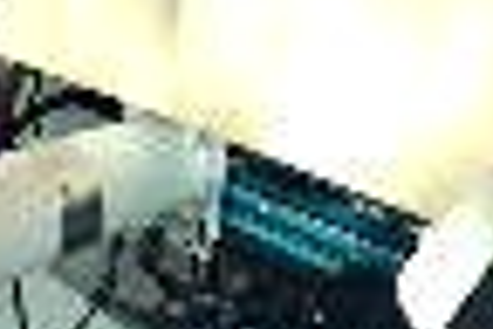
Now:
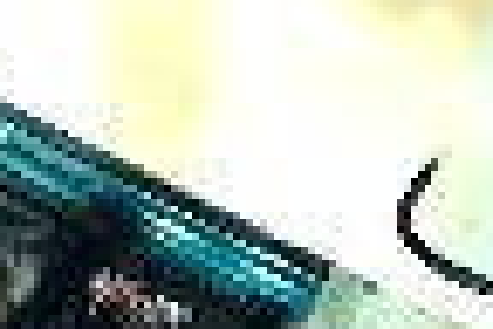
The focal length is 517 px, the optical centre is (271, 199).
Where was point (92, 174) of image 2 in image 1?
[350, 242]
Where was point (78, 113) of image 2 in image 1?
[376, 171]
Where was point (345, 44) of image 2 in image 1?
out of view
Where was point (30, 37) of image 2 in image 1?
[337, 109]
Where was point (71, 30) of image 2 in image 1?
[380, 102]
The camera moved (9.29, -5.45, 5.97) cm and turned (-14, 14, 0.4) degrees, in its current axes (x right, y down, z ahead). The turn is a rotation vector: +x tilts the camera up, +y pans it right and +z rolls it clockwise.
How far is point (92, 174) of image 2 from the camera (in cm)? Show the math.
Same point in image 1: (350, 242)
Lens distortion: too large to triangulate
Estimated depth ≈ 37.3 cm
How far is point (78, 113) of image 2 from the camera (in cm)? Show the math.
Same point in image 1: (376, 171)
Lens distortion: too large to triangulate
Estimated depth ≈ 27.4 cm
